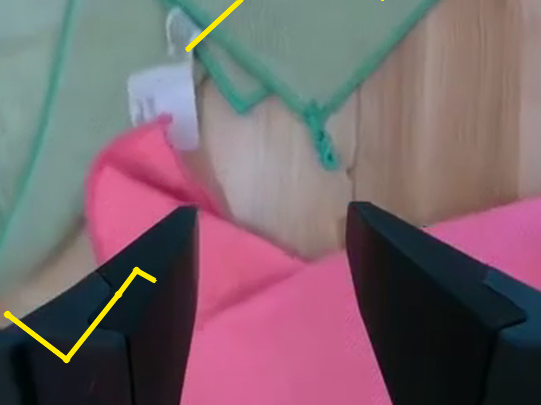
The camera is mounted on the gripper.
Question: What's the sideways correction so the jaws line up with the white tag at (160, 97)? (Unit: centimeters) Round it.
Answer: 4 centimetres to the left

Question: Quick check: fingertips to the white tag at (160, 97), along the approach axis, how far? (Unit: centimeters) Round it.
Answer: 18 centimetres

